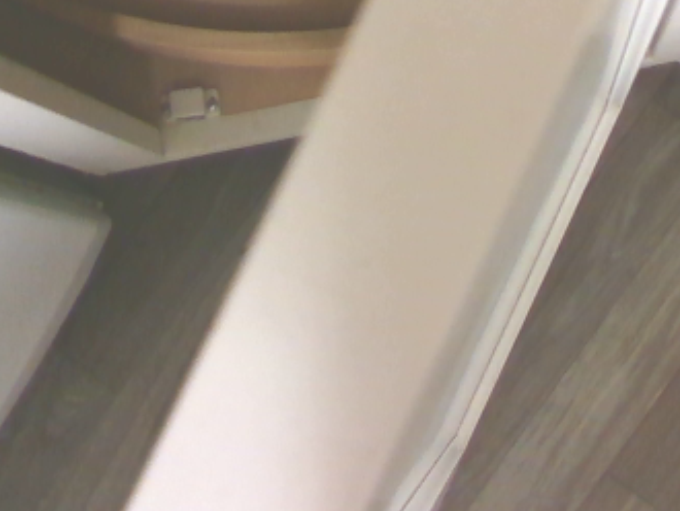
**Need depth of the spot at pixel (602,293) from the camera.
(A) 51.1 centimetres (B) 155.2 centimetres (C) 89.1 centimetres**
C

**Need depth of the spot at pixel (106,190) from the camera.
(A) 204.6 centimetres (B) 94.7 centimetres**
B

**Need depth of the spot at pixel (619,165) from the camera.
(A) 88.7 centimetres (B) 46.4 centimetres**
A

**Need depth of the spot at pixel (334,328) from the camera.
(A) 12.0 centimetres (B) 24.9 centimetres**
A

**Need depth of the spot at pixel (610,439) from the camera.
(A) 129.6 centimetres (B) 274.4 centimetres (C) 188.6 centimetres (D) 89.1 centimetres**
D

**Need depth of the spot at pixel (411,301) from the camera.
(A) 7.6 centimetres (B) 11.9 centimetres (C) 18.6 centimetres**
B

